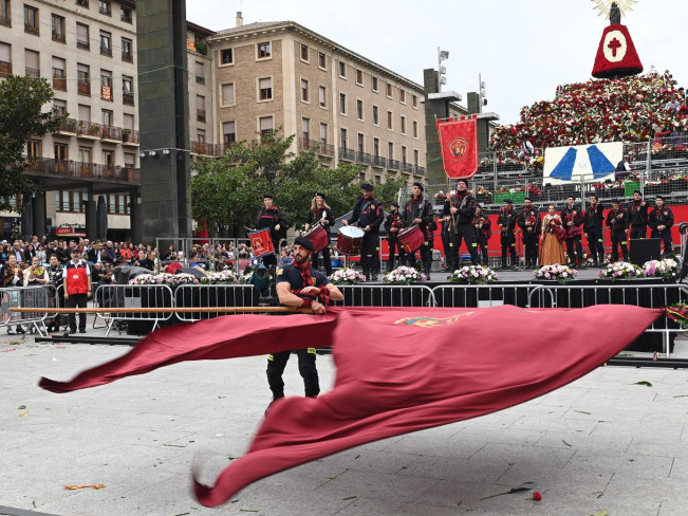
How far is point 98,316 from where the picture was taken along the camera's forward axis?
2052 centimetres

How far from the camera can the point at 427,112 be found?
43.1 metres

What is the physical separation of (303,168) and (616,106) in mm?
20451

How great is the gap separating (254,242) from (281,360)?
8.73 metres

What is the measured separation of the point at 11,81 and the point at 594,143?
26770 millimetres

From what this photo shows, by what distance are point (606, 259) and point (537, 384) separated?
18405 millimetres

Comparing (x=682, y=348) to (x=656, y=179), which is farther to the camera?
(x=656, y=179)

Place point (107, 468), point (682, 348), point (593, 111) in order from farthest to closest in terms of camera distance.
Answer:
point (593, 111)
point (682, 348)
point (107, 468)

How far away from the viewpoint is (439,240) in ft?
94.0

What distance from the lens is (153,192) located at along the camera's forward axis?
2377 centimetres

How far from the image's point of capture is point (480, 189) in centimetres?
3156

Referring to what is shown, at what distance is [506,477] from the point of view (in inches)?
230

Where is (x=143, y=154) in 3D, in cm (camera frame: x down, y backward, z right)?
(-324, -2395, -632)

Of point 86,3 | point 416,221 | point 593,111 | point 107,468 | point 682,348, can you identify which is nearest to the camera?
point 107,468

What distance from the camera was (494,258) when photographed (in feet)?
84.2

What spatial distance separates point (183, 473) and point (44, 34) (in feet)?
163

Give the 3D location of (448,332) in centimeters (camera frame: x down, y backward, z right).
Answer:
(55, -559, 78)

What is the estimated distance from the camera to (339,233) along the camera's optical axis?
1740 centimetres

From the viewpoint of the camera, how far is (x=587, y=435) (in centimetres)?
708

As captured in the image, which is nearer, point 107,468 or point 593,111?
point 107,468

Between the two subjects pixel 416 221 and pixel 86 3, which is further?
pixel 86 3

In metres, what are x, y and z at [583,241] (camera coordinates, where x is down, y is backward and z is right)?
(-0.57, -26.20, 8.39)

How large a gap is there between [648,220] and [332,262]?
36.2 feet
